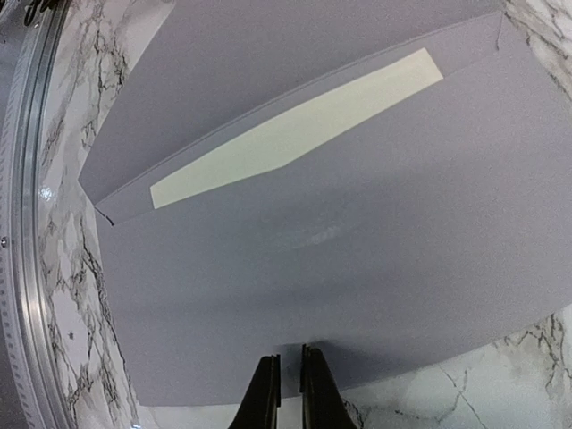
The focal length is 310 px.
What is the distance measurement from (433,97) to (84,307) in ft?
0.659

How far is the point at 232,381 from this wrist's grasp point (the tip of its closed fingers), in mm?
30

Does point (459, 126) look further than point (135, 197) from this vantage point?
No

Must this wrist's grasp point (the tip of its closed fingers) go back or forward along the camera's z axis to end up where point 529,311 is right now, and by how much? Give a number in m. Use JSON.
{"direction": "back", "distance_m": 0.018}

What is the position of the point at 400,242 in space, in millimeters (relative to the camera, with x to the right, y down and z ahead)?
(39, 10, 93)

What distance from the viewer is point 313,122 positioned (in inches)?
4.31

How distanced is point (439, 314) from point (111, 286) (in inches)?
5.86

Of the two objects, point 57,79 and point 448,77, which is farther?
point 57,79

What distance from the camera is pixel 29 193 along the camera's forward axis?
0.195 m

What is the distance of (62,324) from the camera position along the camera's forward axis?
16.0cm

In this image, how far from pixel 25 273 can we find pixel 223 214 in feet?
0.661

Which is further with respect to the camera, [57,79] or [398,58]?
[57,79]

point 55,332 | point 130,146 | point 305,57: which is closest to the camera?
point 305,57

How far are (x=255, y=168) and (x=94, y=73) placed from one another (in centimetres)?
15.5

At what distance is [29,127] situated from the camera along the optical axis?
213 mm

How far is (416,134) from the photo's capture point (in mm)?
95

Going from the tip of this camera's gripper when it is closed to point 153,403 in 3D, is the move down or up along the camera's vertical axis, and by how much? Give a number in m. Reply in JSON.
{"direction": "down", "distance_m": 0.043}

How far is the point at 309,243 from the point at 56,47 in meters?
0.304

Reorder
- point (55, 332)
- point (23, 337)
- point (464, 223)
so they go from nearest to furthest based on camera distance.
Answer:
point (464, 223)
point (55, 332)
point (23, 337)

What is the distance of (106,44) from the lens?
0.571ft

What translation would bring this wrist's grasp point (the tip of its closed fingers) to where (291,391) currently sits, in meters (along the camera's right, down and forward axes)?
(0.004, 0.014, 0.008)

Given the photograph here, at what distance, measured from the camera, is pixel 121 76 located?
0.159 meters

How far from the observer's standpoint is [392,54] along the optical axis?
10.1 centimetres

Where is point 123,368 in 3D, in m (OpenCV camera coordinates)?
(-0.082, 0.082, 0.135)

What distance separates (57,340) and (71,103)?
0.551 ft

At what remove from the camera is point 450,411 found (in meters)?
0.081

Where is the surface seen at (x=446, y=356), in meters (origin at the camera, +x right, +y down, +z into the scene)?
(0.055, 0.047, 0.084)
